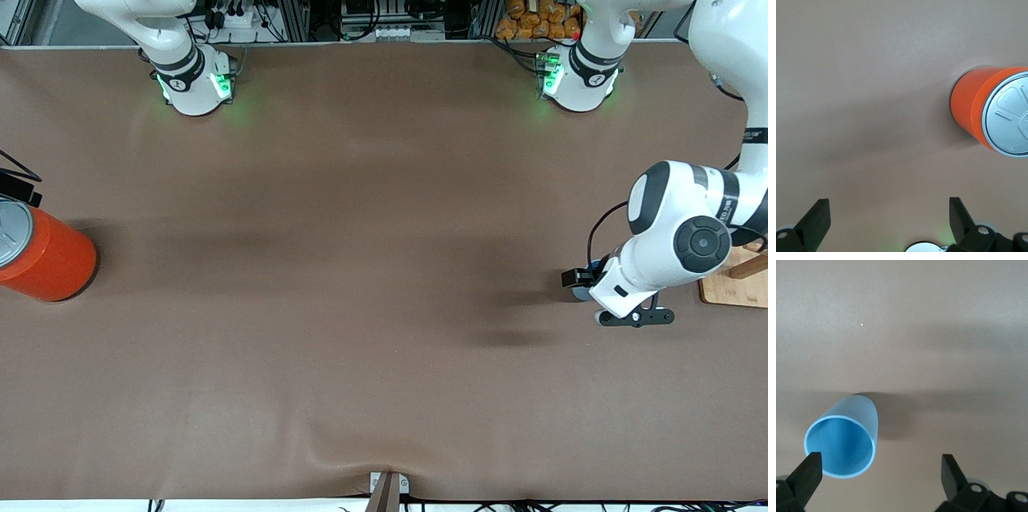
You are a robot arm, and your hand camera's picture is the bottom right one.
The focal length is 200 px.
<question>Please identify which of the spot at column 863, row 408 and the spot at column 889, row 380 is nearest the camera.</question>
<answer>the spot at column 863, row 408</answer>
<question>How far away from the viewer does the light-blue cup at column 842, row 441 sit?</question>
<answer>28.4 cm</answer>
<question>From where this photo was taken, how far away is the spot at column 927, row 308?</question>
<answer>27.4 cm</answer>
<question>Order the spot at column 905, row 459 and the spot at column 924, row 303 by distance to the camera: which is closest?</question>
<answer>the spot at column 924, row 303</answer>
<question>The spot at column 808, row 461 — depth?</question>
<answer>13.3 cm</answer>
